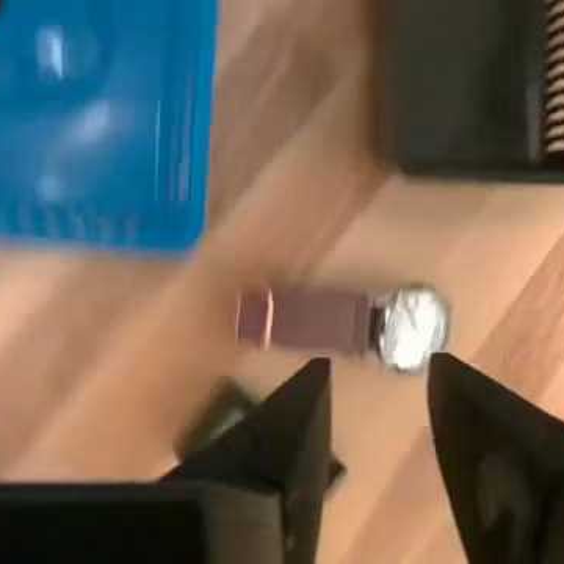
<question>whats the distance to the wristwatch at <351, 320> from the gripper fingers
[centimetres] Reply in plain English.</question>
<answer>The separation between the fingertips and the wristwatch at <351, 320> measures 9.9 centimetres.</answer>
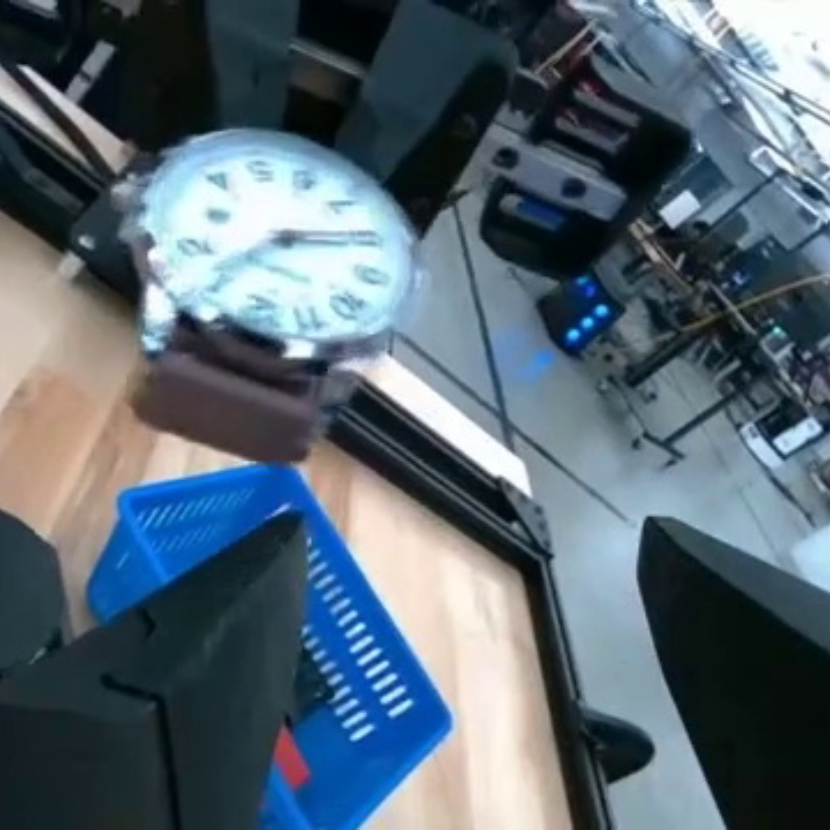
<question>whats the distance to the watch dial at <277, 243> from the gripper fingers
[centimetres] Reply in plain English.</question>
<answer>The separation between the fingertips and the watch dial at <277, 243> measures 5.1 centimetres.</answer>
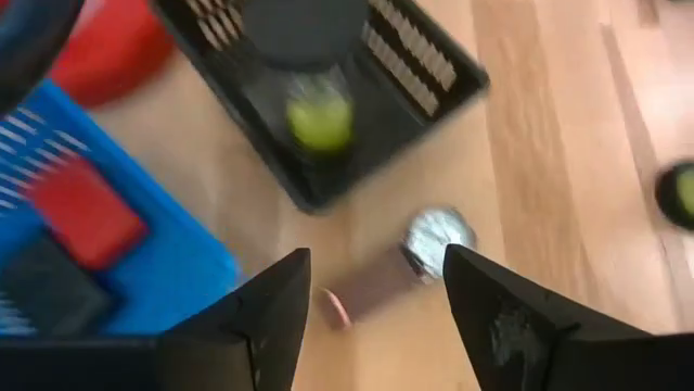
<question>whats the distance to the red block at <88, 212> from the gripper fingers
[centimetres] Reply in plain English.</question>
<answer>The separation between the fingertips and the red block at <88, 212> measures 17.3 centimetres.</answer>
